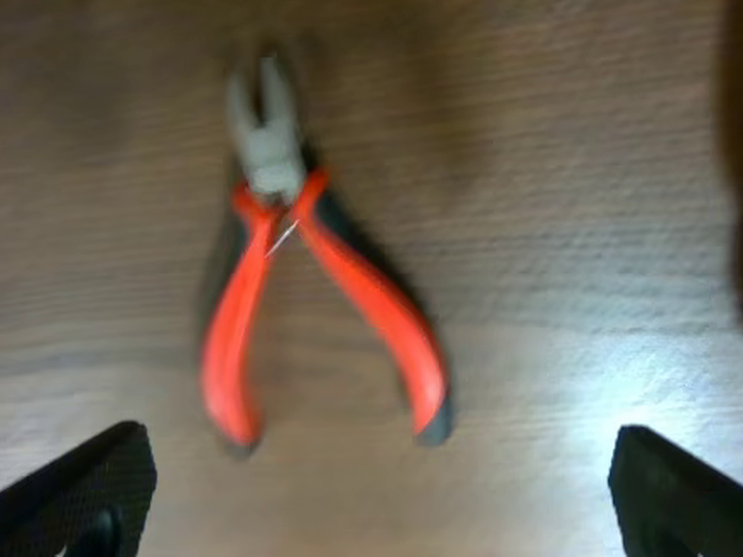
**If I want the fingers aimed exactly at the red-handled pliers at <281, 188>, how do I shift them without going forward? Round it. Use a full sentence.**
For a straight-on approach to the red-handled pliers at <281, 188>, shift the end effector 1 inch left and 1 inch up.

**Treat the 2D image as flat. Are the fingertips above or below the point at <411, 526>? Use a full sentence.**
The fingertips appear above the point at <411, 526> in the 2D image.

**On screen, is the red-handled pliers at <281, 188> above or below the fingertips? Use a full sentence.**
In the picture, the red-handled pliers at <281, 188> is above the fingertips.

